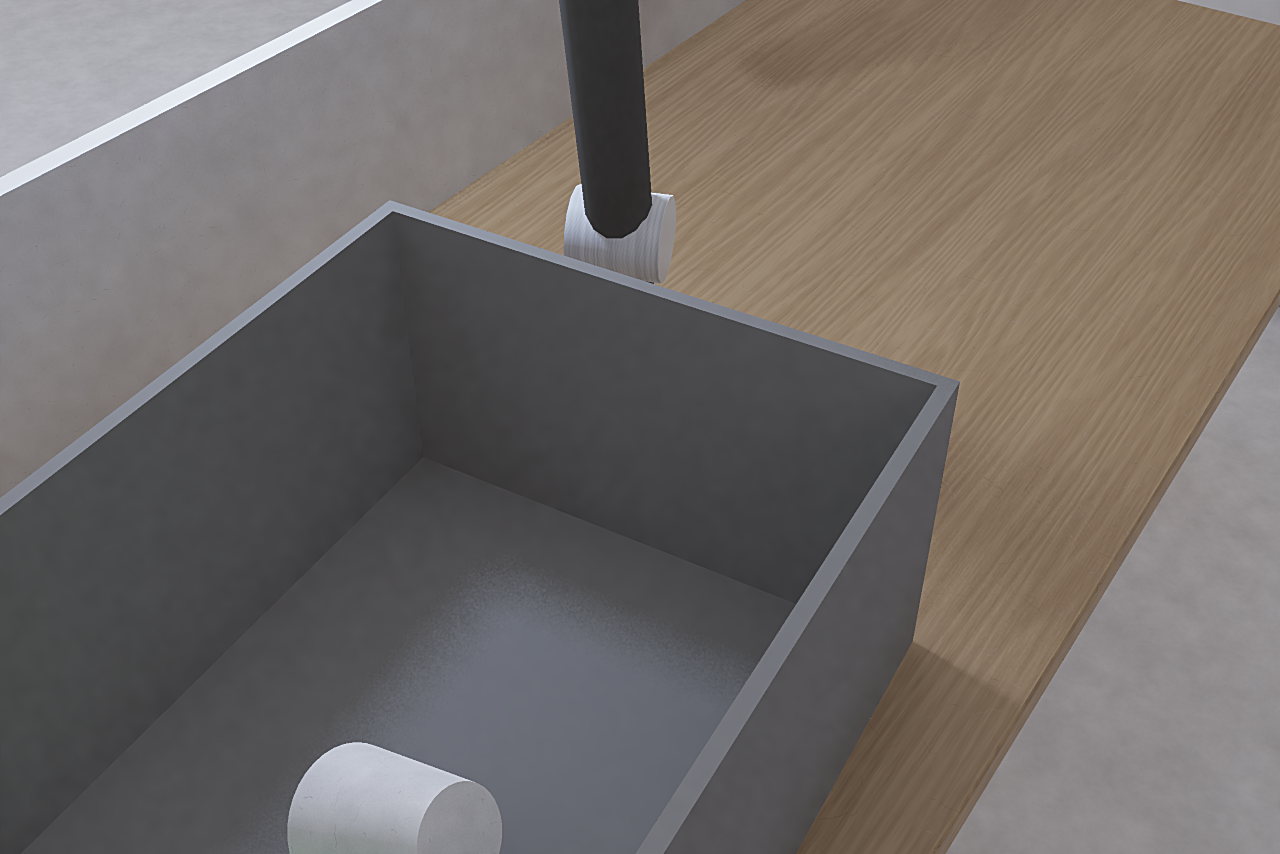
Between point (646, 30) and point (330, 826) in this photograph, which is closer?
point (330, 826)

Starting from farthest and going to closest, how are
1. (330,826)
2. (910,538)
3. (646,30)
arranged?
(646,30) → (910,538) → (330,826)

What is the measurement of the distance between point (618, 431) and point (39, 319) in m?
0.428

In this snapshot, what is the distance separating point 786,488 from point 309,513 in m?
0.325

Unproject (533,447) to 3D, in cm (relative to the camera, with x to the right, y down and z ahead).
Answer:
(-7.5, 1.5, 104.1)

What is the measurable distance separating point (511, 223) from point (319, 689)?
22.26 inches

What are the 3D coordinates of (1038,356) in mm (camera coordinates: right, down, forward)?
(330, -58, 1215)

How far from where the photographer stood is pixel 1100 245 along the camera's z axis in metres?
1.343

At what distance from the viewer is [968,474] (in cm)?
110.3

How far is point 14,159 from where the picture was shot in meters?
3.029

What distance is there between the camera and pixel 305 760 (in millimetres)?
898

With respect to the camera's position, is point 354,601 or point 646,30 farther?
point 646,30

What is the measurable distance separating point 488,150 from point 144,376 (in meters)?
0.430

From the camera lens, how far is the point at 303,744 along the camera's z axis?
0.907m

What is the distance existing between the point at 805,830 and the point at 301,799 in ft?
0.944

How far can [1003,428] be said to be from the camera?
3.754 ft

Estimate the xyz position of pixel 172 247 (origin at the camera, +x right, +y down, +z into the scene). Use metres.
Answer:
(-0.360, -0.138, 1.132)

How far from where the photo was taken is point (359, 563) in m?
1.026

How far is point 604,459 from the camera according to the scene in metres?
1.010

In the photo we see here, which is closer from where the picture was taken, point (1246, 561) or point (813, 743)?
point (813, 743)

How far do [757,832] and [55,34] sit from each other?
3.293 meters

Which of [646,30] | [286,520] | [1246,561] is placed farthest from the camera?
[1246,561]

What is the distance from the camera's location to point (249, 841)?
0.854 metres
